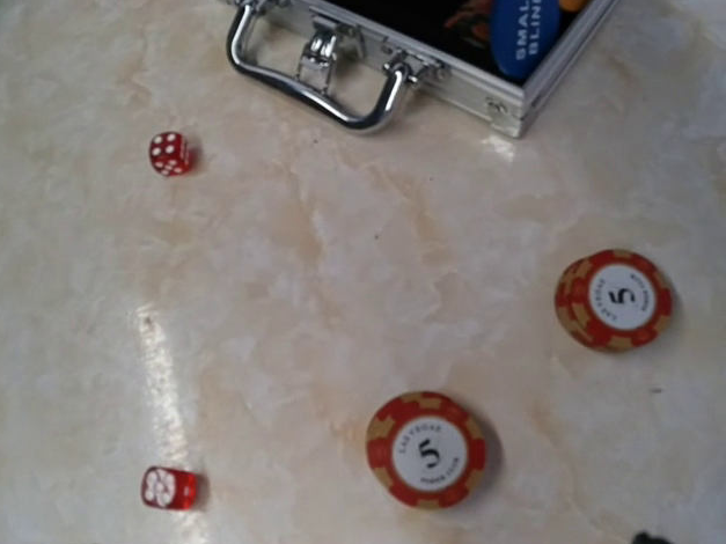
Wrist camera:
### I want the one farther from the camera, point (x=253, y=109) or point (x=254, y=477).
point (x=253, y=109)

### How far apart are point (x=122, y=355) and point (x=253, y=109) in real space, point to point? In centimetres, please.
approximately 13.6 centimetres

### Point (x=249, y=250) is how far from point (x=132, y=51)? In centimetres, please.
approximately 15.9 centimetres

### Measure the straight-line distance from point (x=372, y=166) to point (x=438, y=456). In centimetres, please.
approximately 13.3 centimetres

### which one closer to camera, point (x=122, y=355) or point (x=438, y=456)?
point (x=438, y=456)

